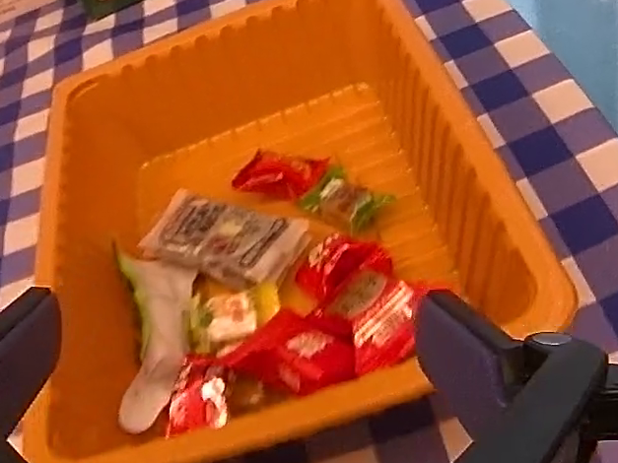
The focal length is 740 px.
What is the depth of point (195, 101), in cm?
46.4
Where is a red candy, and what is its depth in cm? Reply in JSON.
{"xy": [336, 259], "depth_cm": 34.6}
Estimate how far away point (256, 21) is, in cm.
44.5
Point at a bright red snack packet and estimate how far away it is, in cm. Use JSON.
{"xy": [270, 174], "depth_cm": 40.8}
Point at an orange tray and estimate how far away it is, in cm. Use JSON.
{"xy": [325, 68], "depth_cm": 45.8}
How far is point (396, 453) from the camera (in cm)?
28.2
